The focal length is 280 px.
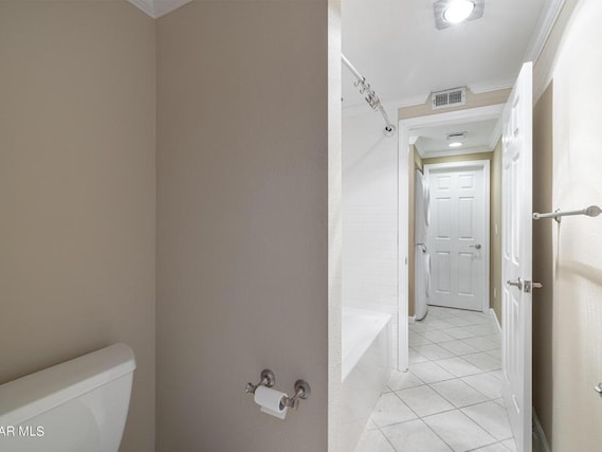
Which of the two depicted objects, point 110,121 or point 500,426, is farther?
point 500,426

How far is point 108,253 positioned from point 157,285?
27cm

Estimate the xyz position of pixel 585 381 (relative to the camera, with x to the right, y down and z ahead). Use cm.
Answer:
(107, 58, 101)

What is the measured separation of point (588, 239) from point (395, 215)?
4.67 feet

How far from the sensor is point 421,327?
136 inches

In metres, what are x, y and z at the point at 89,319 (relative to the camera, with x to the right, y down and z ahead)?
(-0.82, 0.36, 1.08)

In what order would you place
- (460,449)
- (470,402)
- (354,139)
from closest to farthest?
(460,449) < (470,402) < (354,139)

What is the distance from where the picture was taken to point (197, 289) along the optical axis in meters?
1.20

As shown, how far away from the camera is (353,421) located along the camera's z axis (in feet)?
5.13

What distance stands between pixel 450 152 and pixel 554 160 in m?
3.04

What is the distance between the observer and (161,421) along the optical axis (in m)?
1.32

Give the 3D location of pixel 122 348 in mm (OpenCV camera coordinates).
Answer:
(-689, 474, 1081)

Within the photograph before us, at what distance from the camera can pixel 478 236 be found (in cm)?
398

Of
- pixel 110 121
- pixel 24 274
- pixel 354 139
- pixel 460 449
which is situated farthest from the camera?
pixel 354 139

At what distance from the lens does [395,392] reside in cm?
213

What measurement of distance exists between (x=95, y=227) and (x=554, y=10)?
2239 millimetres

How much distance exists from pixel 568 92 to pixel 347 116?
5.43 ft

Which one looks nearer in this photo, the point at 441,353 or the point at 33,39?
the point at 33,39

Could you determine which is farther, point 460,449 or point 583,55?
point 460,449

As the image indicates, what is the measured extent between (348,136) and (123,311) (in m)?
2.20

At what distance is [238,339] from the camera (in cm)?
110

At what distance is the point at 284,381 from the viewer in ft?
3.23

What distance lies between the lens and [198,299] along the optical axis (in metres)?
1.20
